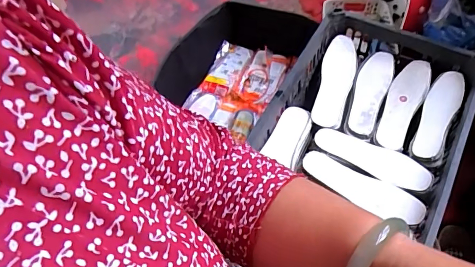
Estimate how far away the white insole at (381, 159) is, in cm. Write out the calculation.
Endpoints: (314, 138), (432, 182)
Actual size: about 23.3 cm
Size in pixels = sqrt((432 - 314)^2 + (182 - 138)^2) = 126 px
Focal length: about 390 px
Distance from the camera = focal length * actual size / size in pixels = 390 * 23.3 / 126 = 72.1 cm
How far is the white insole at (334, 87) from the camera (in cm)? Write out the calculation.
Endpoints: (346, 36), (325, 127)
Actual size: about 19.2 cm
Size in pixels = sqrt((346 - 325)^2 + (127 - 36)^2) = 93 px
Distance from the camera = focal length * actual size / size in pixels = 390 * 19.2 / 93 = 80.5 cm
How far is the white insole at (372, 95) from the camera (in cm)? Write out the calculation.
Endpoints: (385, 52), (355, 136)
Actual size: about 18.2 cm
Size in pixels = sqrt((385 - 355)^2 + (136 - 52)^2) = 89 px
Distance from the camera = focal length * actual size / size in pixels = 390 * 18.2 / 89 = 79.8 cm
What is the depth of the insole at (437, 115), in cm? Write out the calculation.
Endpoints: (456, 71), (422, 160)
Actual size: about 18.5 cm
Size in pixels = sqrt((456 - 422)^2 + (160 - 71)^2) = 95 px
Distance from the camera = focal length * actual size / size in pixels = 390 * 18.5 / 95 = 75.9 cm
